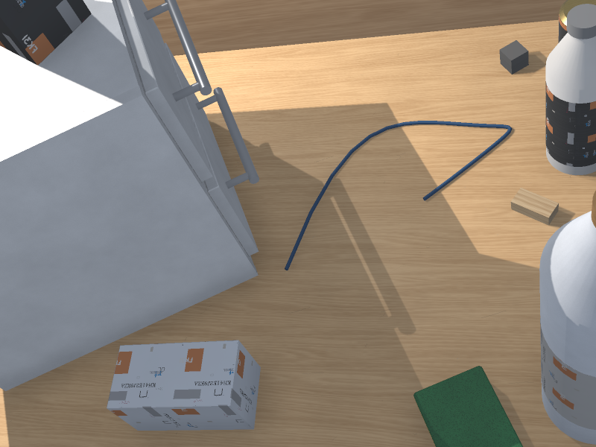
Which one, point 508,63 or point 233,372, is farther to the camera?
point 508,63

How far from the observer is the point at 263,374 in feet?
2.52

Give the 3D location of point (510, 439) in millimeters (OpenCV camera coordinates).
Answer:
(182, 184, 642)

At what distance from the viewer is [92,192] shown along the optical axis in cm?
65.6

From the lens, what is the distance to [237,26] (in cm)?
137.8

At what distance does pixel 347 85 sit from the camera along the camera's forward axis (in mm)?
953

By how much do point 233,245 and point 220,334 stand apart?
0.332 ft

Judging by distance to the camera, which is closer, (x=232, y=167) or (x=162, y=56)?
(x=162, y=56)

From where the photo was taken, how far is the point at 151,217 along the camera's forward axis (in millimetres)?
706

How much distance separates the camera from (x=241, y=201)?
897mm

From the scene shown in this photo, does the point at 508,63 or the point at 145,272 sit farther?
the point at 508,63

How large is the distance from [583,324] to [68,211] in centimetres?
43.4

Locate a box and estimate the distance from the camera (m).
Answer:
[185,386], 0.704 m

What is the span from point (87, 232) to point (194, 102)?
0.26 metres

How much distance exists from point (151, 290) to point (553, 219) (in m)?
0.42

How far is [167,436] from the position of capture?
75.9cm

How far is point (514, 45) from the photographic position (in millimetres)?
882

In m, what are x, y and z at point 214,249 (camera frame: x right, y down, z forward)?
(-0.086, 0.027, 0.774)
